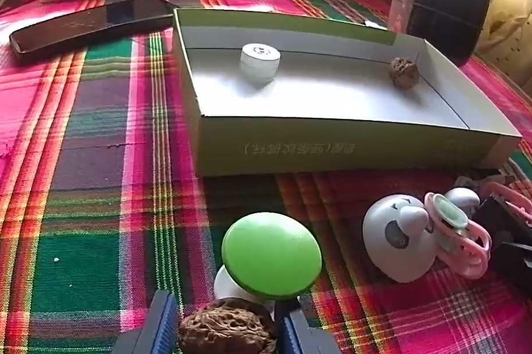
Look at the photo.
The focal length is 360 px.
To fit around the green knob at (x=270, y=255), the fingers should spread 3.3cm.
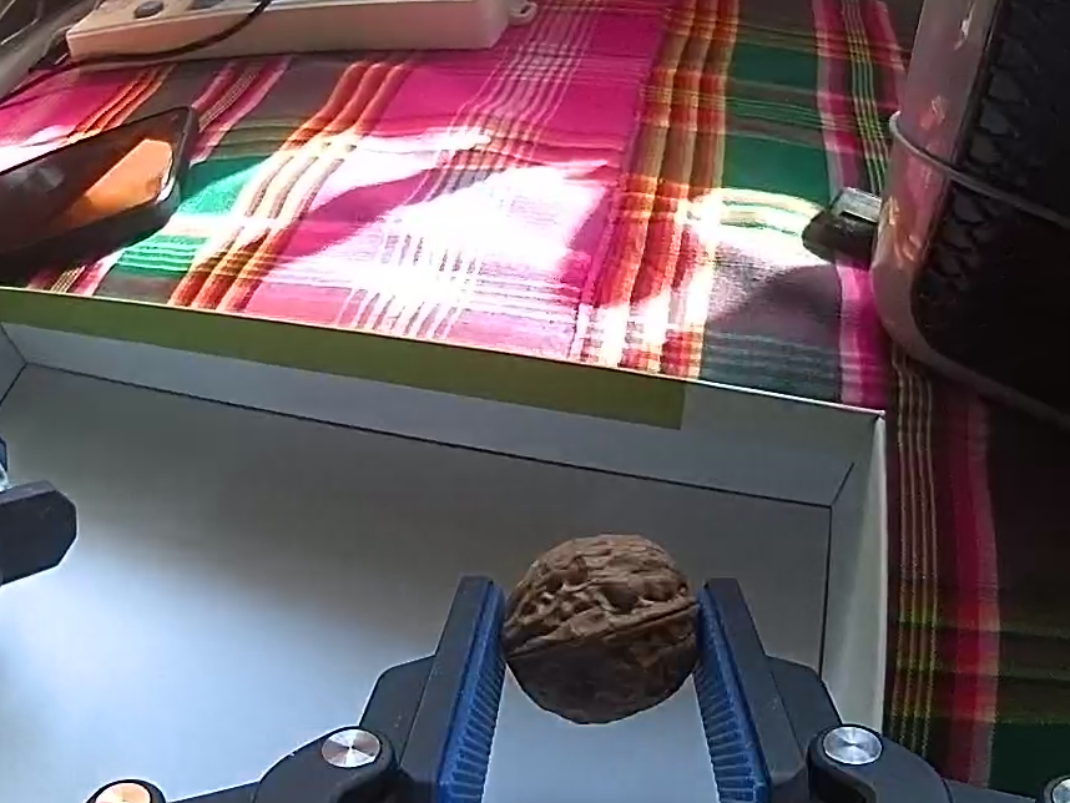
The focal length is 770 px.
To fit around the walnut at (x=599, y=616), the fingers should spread 2.8cm.
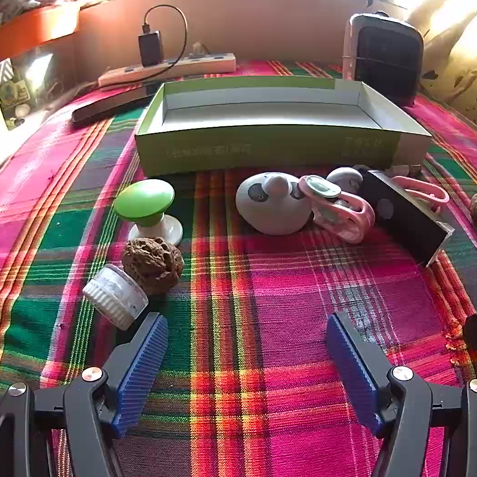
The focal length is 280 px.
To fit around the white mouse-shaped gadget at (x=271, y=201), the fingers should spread 3.7cm.
